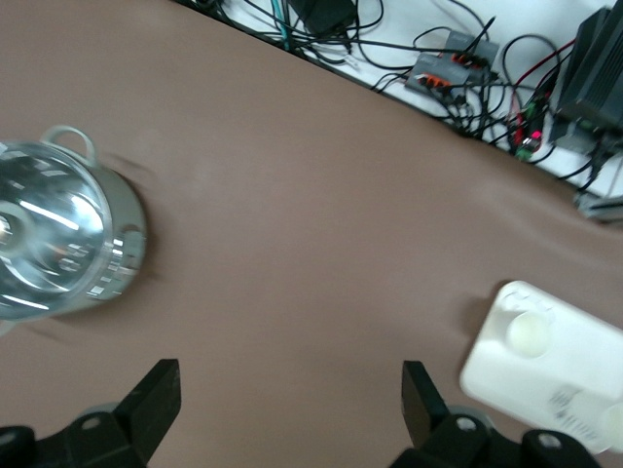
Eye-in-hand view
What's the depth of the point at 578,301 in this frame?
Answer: Around 0.698 m
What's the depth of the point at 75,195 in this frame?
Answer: Around 0.595 m
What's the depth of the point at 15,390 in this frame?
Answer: Around 0.624 m
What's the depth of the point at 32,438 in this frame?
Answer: Around 0.101 m
